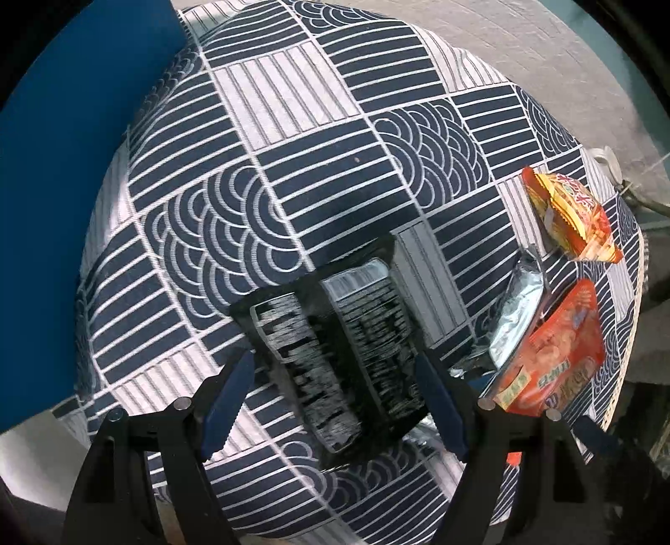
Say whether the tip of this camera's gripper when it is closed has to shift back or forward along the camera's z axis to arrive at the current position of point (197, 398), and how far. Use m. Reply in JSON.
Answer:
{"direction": "back", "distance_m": 0.059}

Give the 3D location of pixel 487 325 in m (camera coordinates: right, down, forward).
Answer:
(0.108, 0.030, 0.155)

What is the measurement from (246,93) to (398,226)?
124mm

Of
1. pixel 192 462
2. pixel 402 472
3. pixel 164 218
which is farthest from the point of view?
pixel 402 472

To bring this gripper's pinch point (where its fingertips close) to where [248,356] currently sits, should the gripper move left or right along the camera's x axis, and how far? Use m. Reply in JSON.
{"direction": "left", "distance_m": 0.036}

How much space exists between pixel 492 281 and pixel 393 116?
12.9cm

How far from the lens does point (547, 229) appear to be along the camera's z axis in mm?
145

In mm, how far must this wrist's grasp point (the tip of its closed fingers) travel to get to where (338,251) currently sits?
52

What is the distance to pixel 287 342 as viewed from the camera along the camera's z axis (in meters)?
0.114

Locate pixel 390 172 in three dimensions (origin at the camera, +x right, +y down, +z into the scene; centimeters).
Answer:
(3.4, -6.5, 14.0)

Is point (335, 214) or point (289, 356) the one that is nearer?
point (289, 356)

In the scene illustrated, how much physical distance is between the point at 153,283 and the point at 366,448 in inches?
5.72

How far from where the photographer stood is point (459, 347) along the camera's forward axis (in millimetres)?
152

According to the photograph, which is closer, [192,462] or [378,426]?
[192,462]

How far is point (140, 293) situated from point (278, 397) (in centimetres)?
9.5

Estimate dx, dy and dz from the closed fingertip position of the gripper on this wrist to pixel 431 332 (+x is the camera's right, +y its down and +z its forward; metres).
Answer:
(0.061, -0.004, 0.018)

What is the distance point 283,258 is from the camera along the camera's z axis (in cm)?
13.1

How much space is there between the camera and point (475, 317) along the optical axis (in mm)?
154

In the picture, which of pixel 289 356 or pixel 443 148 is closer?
pixel 289 356

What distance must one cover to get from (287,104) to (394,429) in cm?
19.5

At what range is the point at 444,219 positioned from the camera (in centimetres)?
14.7

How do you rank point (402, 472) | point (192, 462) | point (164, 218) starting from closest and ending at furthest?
point (192, 462), point (164, 218), point (402, 472)

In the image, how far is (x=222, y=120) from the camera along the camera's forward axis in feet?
0.380

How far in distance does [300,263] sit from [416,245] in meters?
0.068

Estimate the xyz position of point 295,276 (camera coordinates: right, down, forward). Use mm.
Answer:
(-20, -3, 133)

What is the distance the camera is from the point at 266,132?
124 millimetres

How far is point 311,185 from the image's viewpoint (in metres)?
0.131
